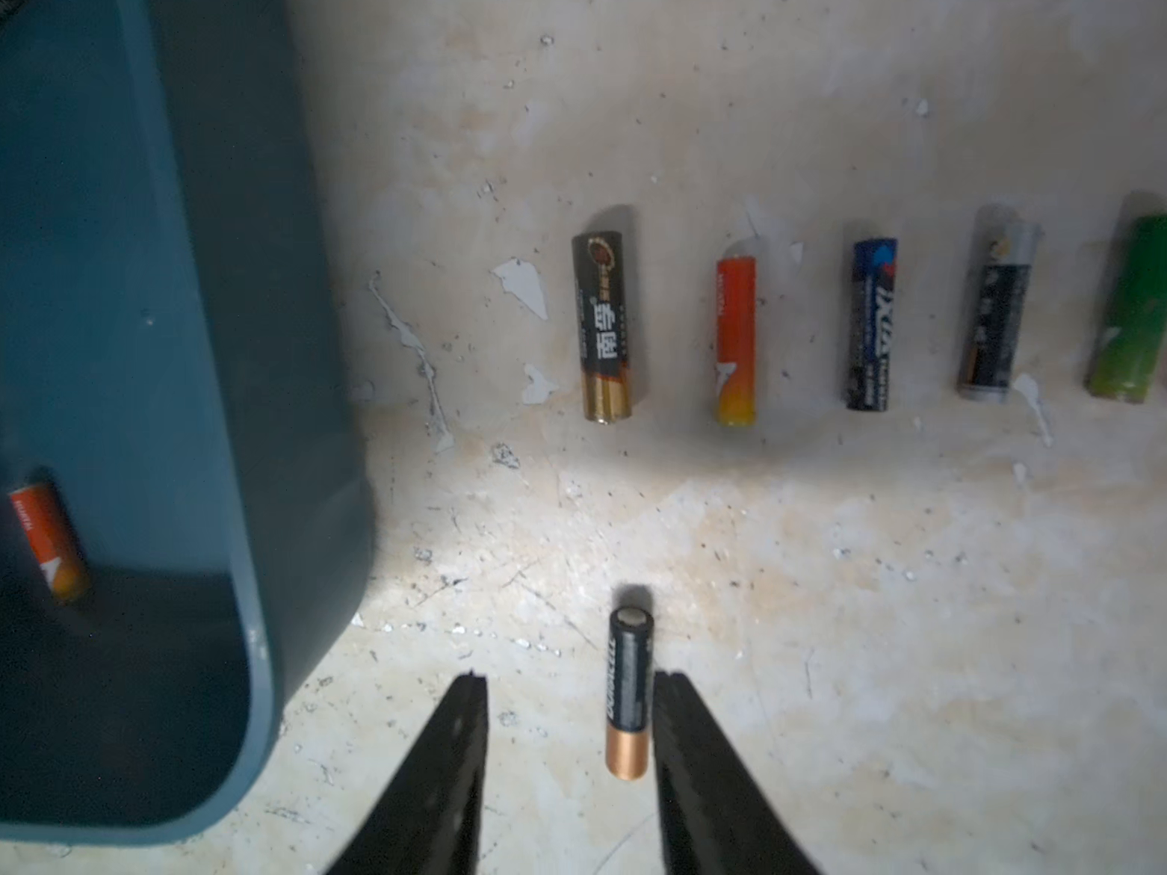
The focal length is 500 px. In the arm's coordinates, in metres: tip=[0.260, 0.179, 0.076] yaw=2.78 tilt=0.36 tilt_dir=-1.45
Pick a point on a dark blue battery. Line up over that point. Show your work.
Dark blue battery: at (873, 263)
Spot straight below the gripper: (599, 558)
Error right in the image ≈ 0.069 m
Error up in the image ≈ 0.083 m
Image right, in the arm's axes = (cos(yaw), sin(yaw)) = (cos(2.78), sin(2.78)) = (-0.935, 0.354)
Image up, in the arm's axes = (-sin(yaw), cos(yaw)) = (-0.354, -0.935)
Move = error right × image right + error up × image up = 0.069 × (-0.935, 0.354) + 0.083 × (-0.354, -0.935) = (-0.094, -0.053) m
New position = tip + move = (0.260, 0.179) + (-0.094, -0.053) = (0.166, 0.126) m
Length of the move = √((-0.094)² + (-0.053)²) = 0.108 m
Lined up before the move (within 0.02 m)? 0.108 ≥ 0.02, so no
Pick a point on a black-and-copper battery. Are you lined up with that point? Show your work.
Black-and-copper battery: at (599, 260)
Spot straight below the gripper: (599, 558)
Error right in the image ≈ 0.000 m
Error up in the image ≈ 0.083 m
Image right, in the arm's axes = (cos(yaw), sin(yaw)) = (cos(2.78), sin(2.78)) = (-0.935, 0.354)
Image up, in the arm's axes = (-sin(yaw), cos(yaw)) = (-0.354, -0.935)
Move = error right × image right + error up × image up = 0.000 × (-0.935, 0.354) + 0.083 × (-0.354, -0.935) = (-0.029, -0.078) m
New position = tip + move = (0.260, 0.179) + (-0.029, -0.078) = (0.231, 0.101) m
Length of the move = √((-0.029)² + (-0.078)²) = 0.083 m
Lined up (within 0.02 m)? 0.083 ≥ 0.02, so no
